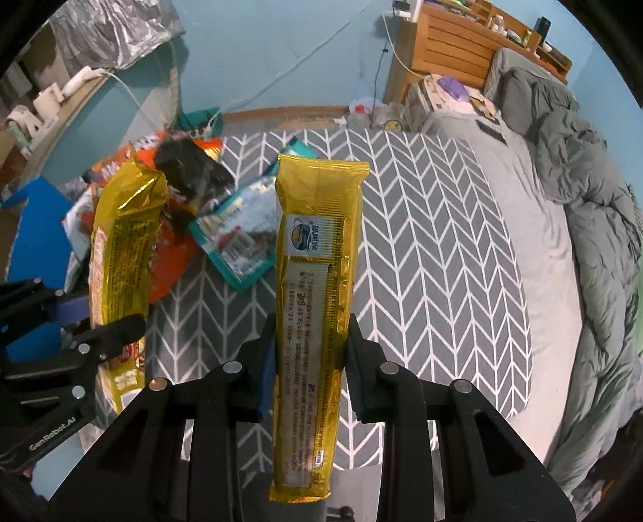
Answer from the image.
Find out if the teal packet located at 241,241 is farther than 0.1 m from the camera yes
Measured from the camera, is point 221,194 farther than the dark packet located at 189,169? yes
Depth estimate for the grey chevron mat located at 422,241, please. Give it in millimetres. 246 mm
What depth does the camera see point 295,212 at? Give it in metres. 0.098 m
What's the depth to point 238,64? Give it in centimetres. 91.9 cm
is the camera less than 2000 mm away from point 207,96 yes
